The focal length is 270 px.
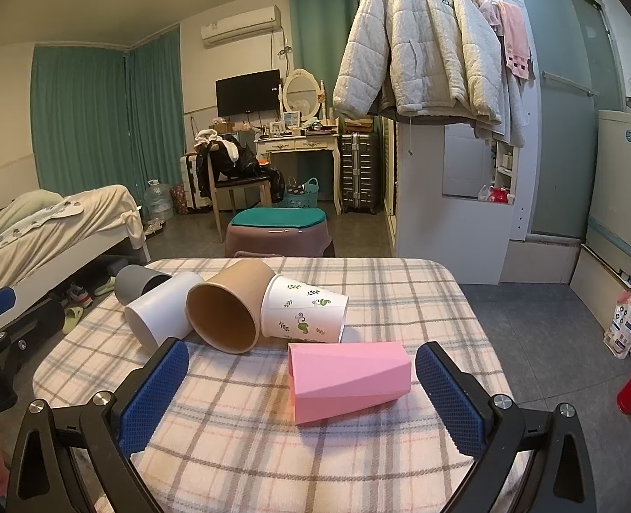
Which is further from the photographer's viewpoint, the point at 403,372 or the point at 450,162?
the point at 450,162

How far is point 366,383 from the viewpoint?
0.614 feet

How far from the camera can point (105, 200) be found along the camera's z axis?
128.5 cm

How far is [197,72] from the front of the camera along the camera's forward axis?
246.4cm

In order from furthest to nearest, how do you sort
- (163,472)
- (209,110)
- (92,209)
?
(209,110) > (92,209) > (163,472)

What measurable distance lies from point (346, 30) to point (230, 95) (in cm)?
140.9

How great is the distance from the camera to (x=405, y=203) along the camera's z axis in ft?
3.853

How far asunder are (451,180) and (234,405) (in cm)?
120.5

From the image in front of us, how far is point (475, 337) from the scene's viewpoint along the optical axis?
273 millimetres

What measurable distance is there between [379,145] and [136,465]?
246.8 cm

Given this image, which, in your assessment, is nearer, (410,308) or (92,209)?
(410,308)

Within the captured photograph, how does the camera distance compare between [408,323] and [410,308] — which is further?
[410,308]

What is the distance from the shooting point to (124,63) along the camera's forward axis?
94.81 inches

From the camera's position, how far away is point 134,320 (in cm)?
25.0

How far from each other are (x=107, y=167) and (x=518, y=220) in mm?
4070

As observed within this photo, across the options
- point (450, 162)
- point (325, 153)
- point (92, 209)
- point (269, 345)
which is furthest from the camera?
point (325, 153)

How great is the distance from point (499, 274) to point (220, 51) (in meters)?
3.342

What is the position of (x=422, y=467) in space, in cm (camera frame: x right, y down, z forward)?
(8.4, 15.9, 15.0)

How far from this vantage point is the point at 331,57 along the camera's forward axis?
217.0 cm

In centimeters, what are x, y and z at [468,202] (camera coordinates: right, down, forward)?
(70.6, -25.0, 110.8)

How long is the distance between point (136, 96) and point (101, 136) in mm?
806

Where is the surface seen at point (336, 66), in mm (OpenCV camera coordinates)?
(228, -1850, 2202)

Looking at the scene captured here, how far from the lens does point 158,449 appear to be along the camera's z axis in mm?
163
